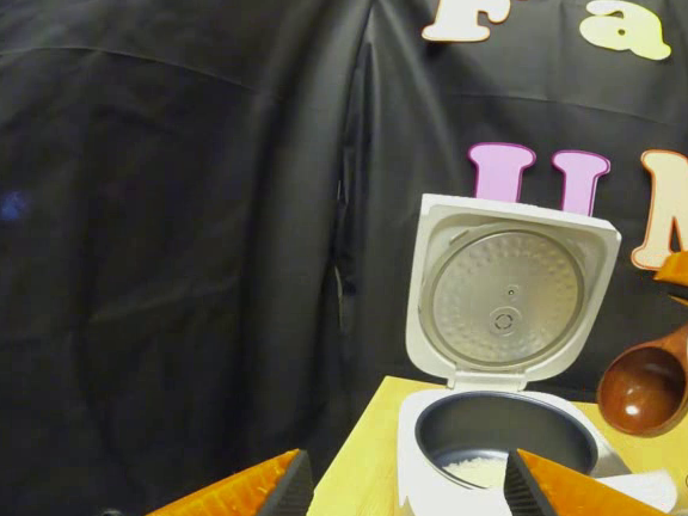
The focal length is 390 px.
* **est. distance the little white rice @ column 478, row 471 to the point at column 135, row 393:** 45.8 cm.
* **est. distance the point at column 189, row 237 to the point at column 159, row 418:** 30.0 cm.
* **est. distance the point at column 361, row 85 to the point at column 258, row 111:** 30.6 cm.
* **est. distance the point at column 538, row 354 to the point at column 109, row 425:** 56.1 cm.
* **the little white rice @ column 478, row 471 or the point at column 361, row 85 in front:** The little white rice @ column 478, row 471.
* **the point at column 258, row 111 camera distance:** 59.7 cm.
